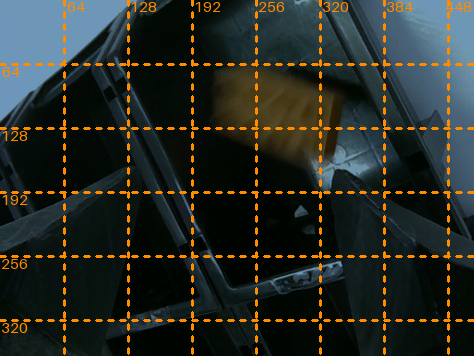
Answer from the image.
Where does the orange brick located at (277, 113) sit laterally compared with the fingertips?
It's 20 mm right.
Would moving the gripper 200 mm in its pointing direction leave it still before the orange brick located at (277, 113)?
No
